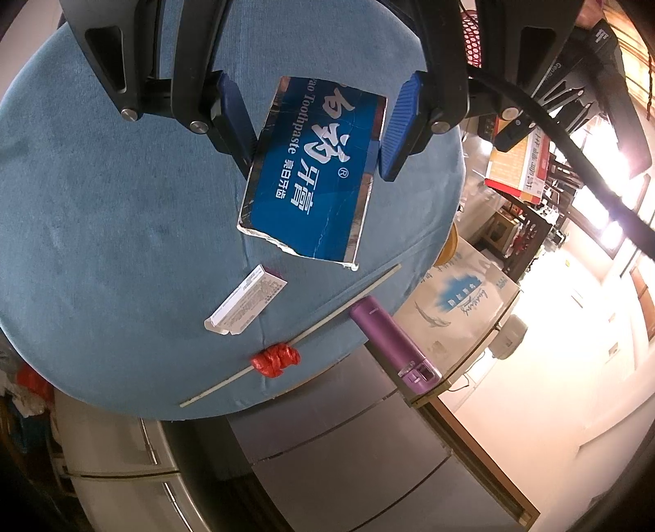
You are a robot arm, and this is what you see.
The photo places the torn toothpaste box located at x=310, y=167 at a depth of 0.10 m.
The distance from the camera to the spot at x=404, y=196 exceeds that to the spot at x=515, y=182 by 0.19 m.
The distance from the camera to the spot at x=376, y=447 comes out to 0.57 m.
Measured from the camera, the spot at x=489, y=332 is 1.05 m away.
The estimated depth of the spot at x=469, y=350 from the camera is 0.95 m.
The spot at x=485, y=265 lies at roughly 1.49 m from the camera.
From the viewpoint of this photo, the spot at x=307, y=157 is 0.10 m away.
